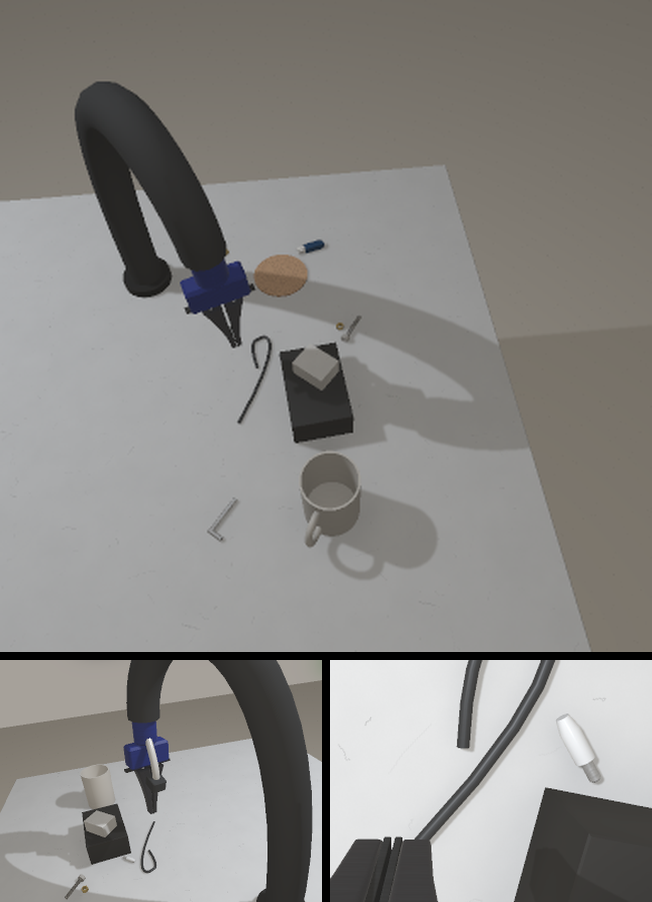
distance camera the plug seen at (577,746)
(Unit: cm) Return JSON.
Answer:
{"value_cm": 19.7}
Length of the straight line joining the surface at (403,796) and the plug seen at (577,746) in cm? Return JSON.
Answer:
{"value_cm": 8.1}
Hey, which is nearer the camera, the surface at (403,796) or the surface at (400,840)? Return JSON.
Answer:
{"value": "surface at (400,840)"}
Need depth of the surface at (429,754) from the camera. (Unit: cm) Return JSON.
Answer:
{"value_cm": 19.8}
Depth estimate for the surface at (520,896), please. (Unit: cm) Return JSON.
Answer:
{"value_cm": 21.5}
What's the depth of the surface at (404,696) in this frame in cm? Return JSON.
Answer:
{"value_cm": 18.9}
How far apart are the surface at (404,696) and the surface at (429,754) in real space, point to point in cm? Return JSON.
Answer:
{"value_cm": 2.8}
